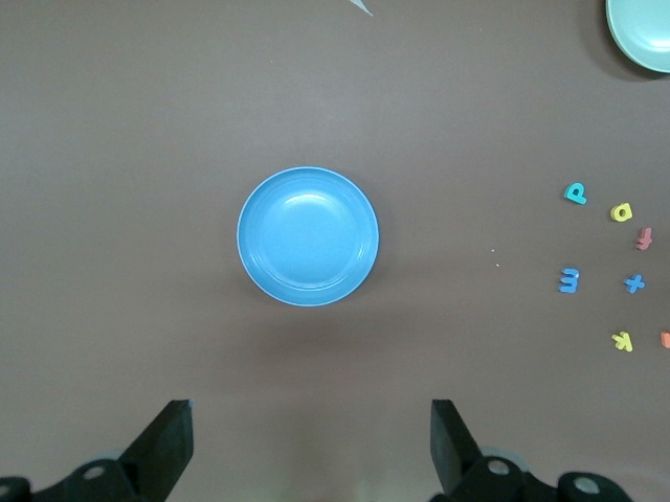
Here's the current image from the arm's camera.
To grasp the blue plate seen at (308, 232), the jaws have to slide left.
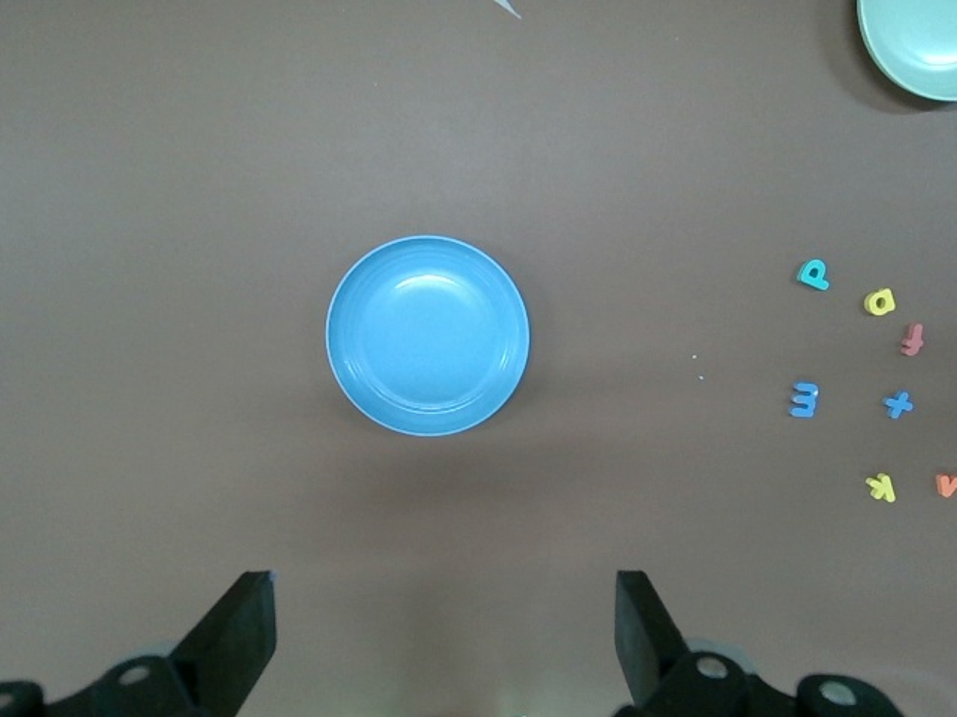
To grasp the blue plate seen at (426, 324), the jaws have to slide left.
